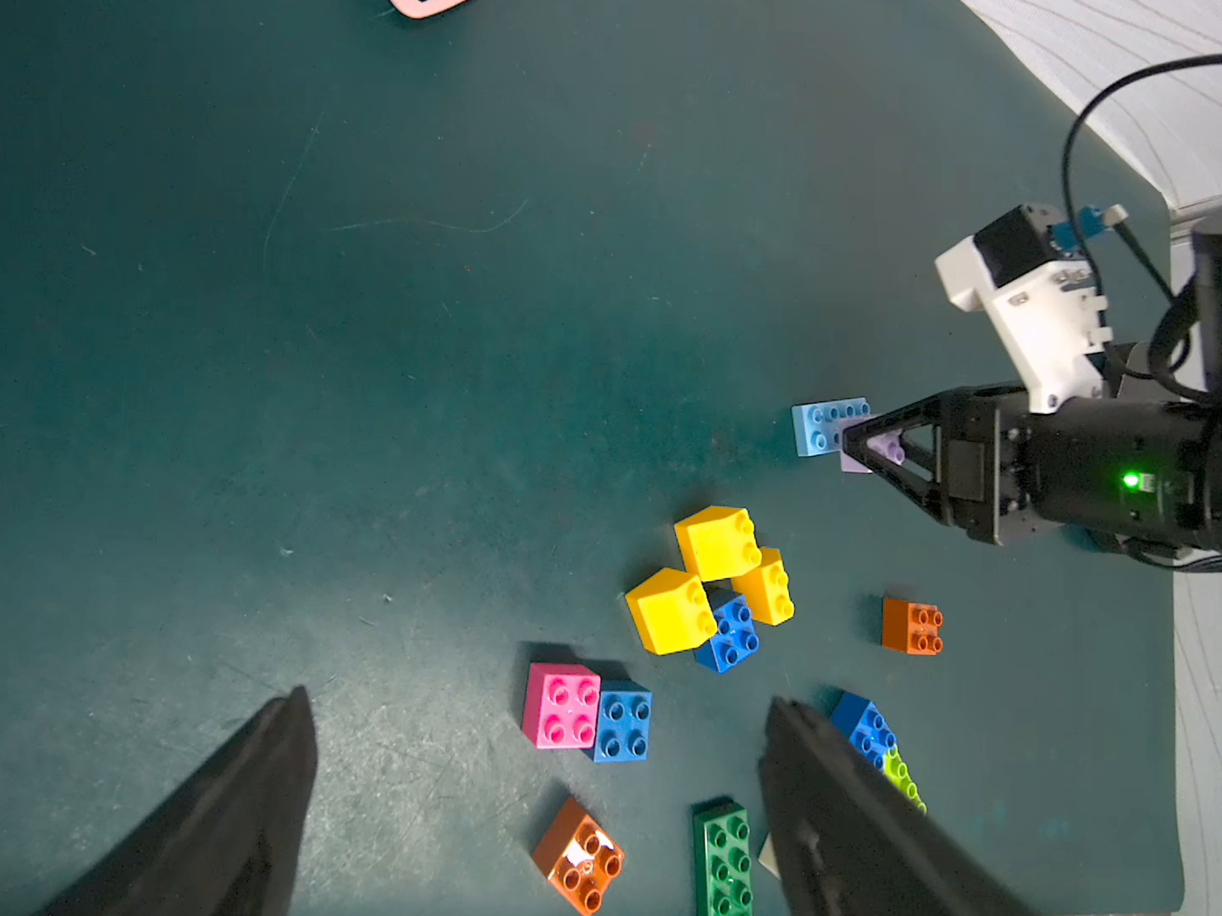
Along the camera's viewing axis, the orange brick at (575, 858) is 0.27 meters out.
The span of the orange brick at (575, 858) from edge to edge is 0.04 meters.
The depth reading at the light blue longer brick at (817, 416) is 0.37 meters.
